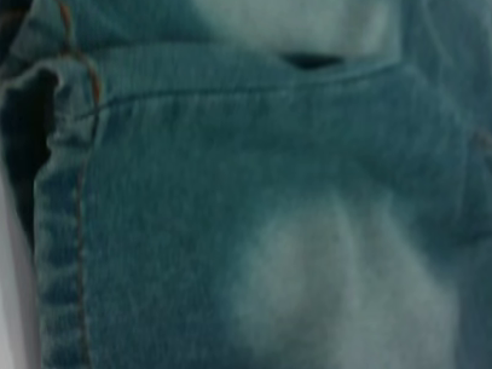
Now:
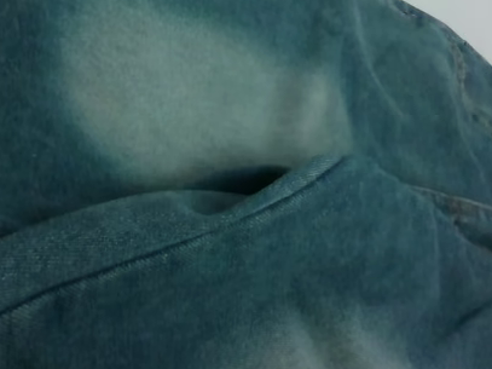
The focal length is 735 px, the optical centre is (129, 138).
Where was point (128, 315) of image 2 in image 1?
[217, 142]
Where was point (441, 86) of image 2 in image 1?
[482, 40]
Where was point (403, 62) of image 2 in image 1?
[452, 12]
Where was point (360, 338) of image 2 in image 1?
[390, 223]
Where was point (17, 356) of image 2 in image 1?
[139, 141]
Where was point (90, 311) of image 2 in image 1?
[193, 126]
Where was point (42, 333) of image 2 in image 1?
[159, 130]
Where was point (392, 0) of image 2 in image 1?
out of view
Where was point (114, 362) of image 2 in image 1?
[201, 177]
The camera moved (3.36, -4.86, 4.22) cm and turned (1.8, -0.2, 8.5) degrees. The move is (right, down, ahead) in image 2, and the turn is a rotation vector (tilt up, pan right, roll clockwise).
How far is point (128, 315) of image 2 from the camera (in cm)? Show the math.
In image 1: (217, 142)
Lens distortion: small
With the camera's turn undone = (217, 142) rotated by (-1.8, 0.2, -8.5) degrees = (221, 152)
Parallax in y = 152 - 315 = -163 px
Pixels from centre = 152 - 138 = 14 px
Depth = (focal length · move down - pixels from centre · move ahead) / parallax = (735 · (-4.86) - 14 · 4.22) / (-163) = (-3572.1 - 59.08) / (-163) = -3631.18 / (-163) = 22.3 cm
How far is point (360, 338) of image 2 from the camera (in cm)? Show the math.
In image 1: (390, 223)
Lens distortion: small
With the camera's turn undone = (390, 223) rotated by (-1.8, 0.2, -8.5) degrees = (405, 207)
Parallax in y = 207 - 338 = -131 px
Pixels from centre = 207 - 138 = 69 px
Depth = (focal length · move down - pixels from centre · move ahead) / parallax = (735 · (-4.86) - 69 · 4.22) / (-131) = (-3572.1 - 291.18) / (-131) = -3863.28 / (-131) = 29.5 cm
